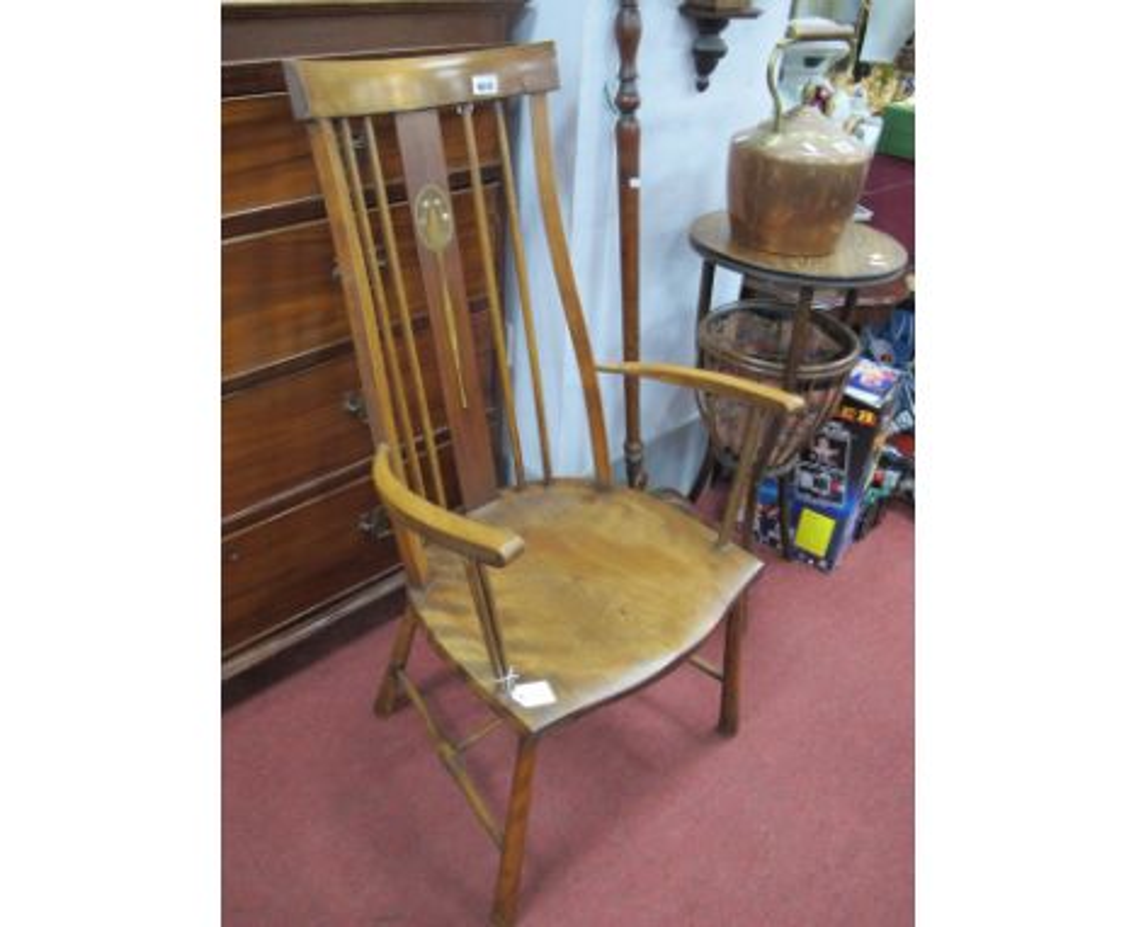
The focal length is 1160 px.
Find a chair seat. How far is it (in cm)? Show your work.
Pixel: (586, 595)
Edges: (428, 629), (756, 559)
Apparent span = √((756 − 428)² + (629 − 559)²) = 335 px
Physical span ≈ 45.9 cm
Distance from the camera = focal length × physical span ÷ apparent span = 1160 × 45.9 ÷ 335 = 158.9 cm
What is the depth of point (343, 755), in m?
1.824
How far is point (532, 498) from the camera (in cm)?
177.0
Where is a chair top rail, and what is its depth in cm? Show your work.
Pixel: (418, 81)
Edges: (290, 93), (557, 69)
Apparent span = √((557 − 290)² + (93 − 69)²) = 268 px
Physical span ≈ 34.7 cm
Distance from the camera = focal length × physical span ÷ apparent span = 1160 × 34.7 ÷ 268 = 150.2 cm
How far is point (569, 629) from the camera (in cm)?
152.2
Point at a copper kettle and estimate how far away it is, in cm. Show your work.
Pixel: (794, 168)
Edges: (785, 253), (814, 25)
Apparent span = √((814 − 785)² + (253 − 25)²) = 230 px
Physical span ≈ 34.5 cm
Distance from the camera = focal length × physical span ÷ apparent span = 1160 × 34.5 ÷ 230 = 174.0 cm
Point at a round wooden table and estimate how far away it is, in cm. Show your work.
Pixel: (799, 277)
Edges: (693, 496), (848, 224)
Apparent span = √((848 − 693)² + (496 − 224)²) = 313 px
Physical span ≈ 49.0 cm
Distance from the camera = focal length × physical span ÷ apparent span = 1160 × 49.0 ÷ 313 = 181.6 cm
